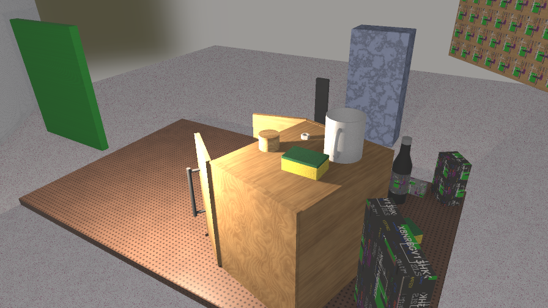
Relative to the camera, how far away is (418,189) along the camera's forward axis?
1245 mm

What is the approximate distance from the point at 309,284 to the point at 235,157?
1.058 ft

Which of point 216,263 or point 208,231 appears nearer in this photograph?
point 216,263

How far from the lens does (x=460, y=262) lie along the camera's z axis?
2.001m

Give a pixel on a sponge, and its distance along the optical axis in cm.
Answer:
(305,162), 74.8 cm

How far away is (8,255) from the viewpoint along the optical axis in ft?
6.889

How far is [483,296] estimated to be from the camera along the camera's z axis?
1801mm

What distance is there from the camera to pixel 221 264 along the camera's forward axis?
3.208 ft

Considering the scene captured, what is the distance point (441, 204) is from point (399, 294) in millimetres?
714

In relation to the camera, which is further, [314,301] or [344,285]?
[344,285]

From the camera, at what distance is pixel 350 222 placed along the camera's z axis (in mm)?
819

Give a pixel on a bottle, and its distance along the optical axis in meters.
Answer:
(401, 173), 1.161 meters

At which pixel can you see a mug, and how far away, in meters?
(344, 134), 0.779 meters

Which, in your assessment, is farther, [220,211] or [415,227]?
[415,227]

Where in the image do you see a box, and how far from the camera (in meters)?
[450,178], 1.153 meters

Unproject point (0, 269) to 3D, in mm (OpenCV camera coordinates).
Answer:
(-1499, 632, 2010)

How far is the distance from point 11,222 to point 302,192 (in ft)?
7.968

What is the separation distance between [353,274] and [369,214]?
0.265 m

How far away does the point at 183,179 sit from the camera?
54.16 inches

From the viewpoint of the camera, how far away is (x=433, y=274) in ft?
1.887

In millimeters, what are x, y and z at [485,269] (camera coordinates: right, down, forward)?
(1125, 617, 1952)
